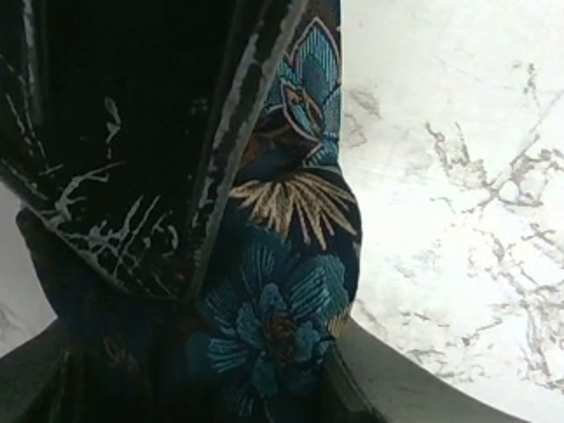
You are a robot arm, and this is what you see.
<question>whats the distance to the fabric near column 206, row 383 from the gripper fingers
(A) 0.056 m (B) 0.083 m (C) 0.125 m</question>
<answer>A</answer>
